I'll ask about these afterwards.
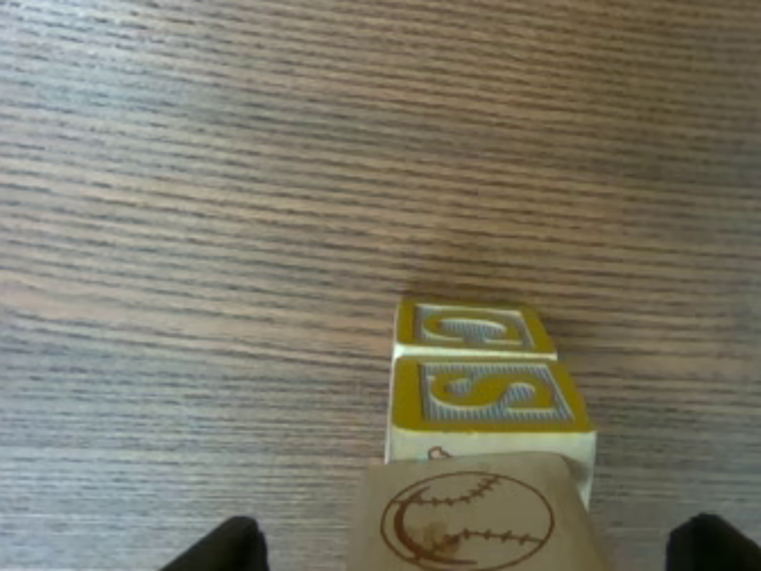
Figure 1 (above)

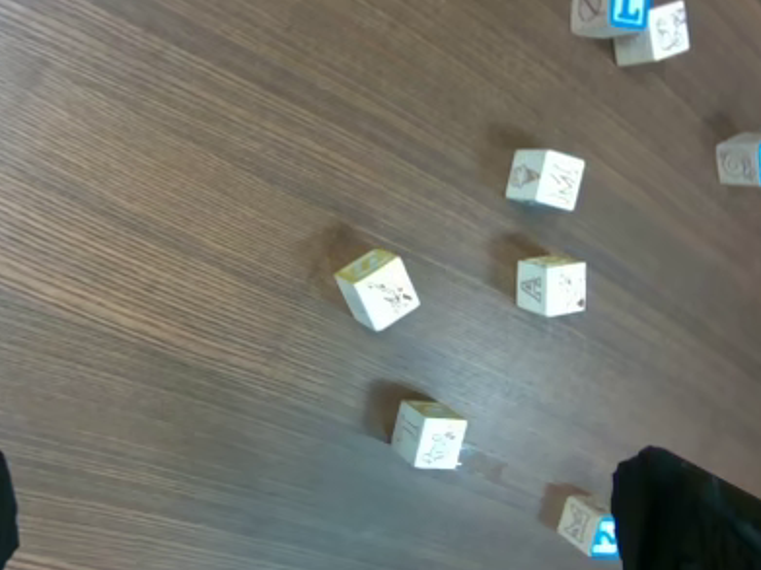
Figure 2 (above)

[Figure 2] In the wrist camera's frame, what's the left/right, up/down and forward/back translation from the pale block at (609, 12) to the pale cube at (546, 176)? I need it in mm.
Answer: 38 left, 94 down, 0 back
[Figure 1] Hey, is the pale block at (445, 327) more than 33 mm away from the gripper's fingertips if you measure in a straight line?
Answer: yes
